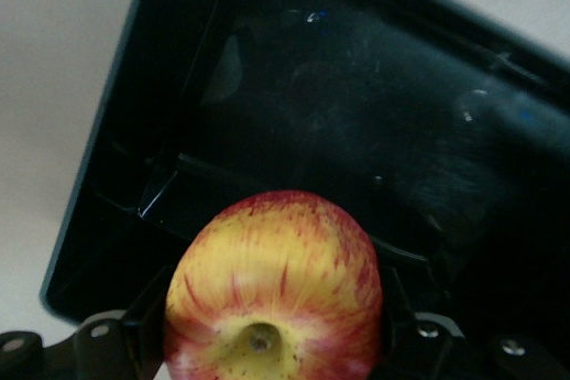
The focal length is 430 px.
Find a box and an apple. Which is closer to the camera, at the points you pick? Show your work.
Box: at (390, 110), depth ≈ 30.7 cm
Apple: at (274, 299), depth ≈ 11.5 cm
Compare the depths: 11.5 < 30.7
Closer: apple
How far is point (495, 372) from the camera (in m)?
0.098
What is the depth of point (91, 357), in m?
0.100
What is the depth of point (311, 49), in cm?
29.6
